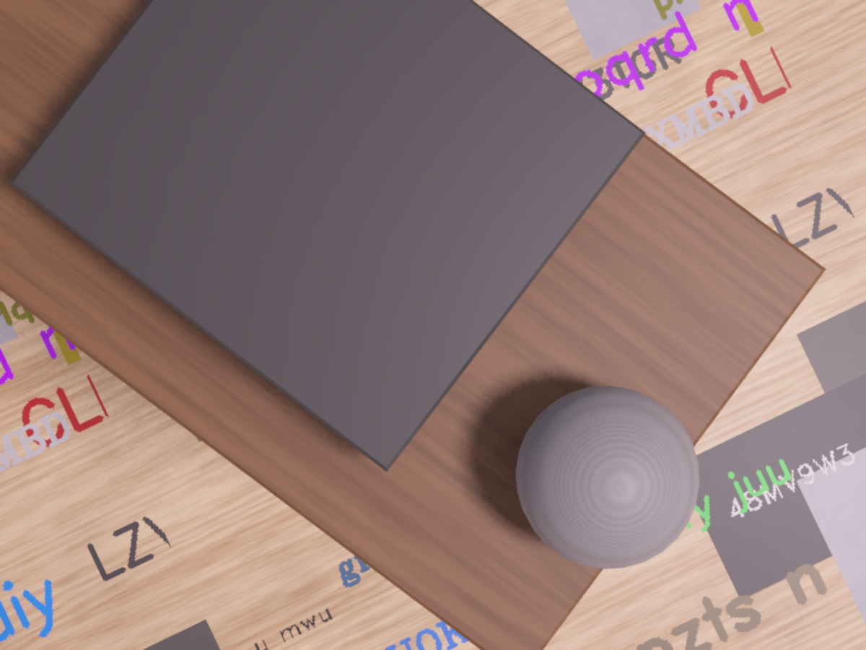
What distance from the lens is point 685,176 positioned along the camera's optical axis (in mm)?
287

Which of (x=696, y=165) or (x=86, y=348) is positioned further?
(x=696, y=165)

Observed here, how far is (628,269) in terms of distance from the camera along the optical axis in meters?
0.287

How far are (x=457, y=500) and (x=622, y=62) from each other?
0.374 m

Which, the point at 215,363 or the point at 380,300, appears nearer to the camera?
the point at 380,300

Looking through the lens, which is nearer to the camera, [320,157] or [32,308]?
[320,157]

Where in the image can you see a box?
(332, 188)

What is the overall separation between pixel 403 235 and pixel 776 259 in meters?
0.092

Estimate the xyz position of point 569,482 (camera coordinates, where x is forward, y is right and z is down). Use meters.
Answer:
(0.250, 0.028, 0.032)

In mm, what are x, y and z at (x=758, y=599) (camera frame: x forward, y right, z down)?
(604, 162, 136)

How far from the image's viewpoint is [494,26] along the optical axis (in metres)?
0.262

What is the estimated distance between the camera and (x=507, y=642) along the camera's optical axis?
28.6 centimetres

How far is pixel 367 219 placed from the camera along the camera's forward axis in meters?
0.261

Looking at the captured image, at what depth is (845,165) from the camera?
0.606 m

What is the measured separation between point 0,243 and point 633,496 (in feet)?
0.519

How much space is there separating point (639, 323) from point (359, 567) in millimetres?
349

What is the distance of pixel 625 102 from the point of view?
0.606 metres

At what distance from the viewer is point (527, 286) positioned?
0.262 meters
